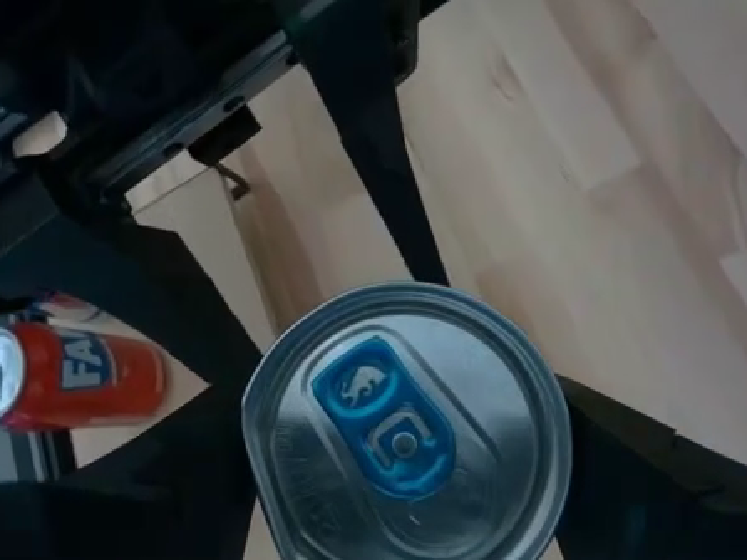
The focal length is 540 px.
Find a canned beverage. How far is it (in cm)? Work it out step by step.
Location: (49, 378)
Endpoints: (61, 329), (61, 426)
Span in pixels = 426 − 329 = 97 px
Physical span ≈ 6.2 cm
Distance from the camera = focal length × physical span ÷ span in pixels = 540 × 6.2 ÷ 97 = 34.5 cm
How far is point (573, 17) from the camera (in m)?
0.413
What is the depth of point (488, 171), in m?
0.413
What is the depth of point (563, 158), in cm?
39.4
